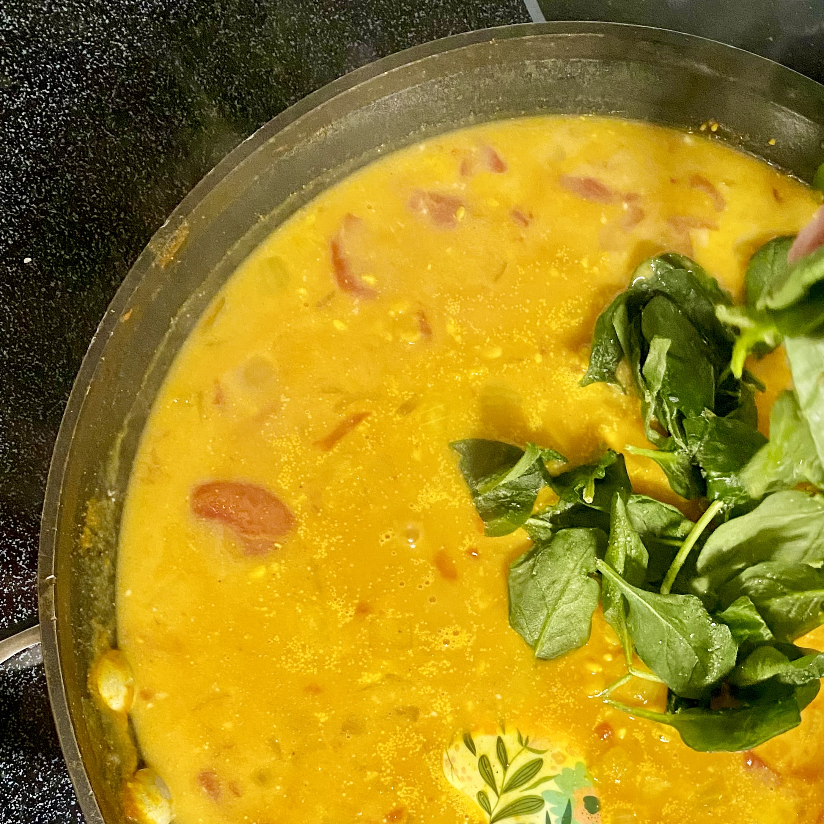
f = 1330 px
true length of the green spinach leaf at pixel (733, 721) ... 52 mm
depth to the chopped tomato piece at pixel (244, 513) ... 370 mm
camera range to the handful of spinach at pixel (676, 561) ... 356 mm
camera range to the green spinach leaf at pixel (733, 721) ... 348 mm
